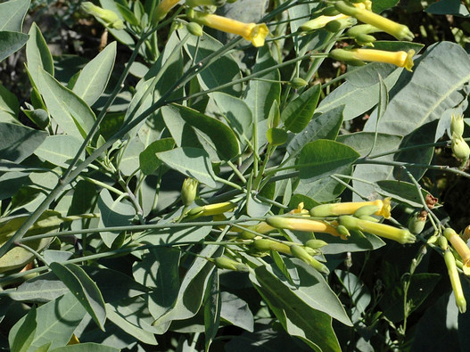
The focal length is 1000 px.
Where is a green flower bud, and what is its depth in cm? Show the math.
Pixel: (103, 15)
Edge pixels: (81, 4), (124, 27)
Size in the image = sqrt((124 - 81)^2 + (27 - 4)^2) = 49 px
True size ≈ 2.1 cm
Distance from the camera = focal length * true size / size in the image = 1000 * 2.1 / 49 = 42.9 cm
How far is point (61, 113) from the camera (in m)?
0.462
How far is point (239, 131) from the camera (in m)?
0.465
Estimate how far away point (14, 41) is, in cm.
42.5
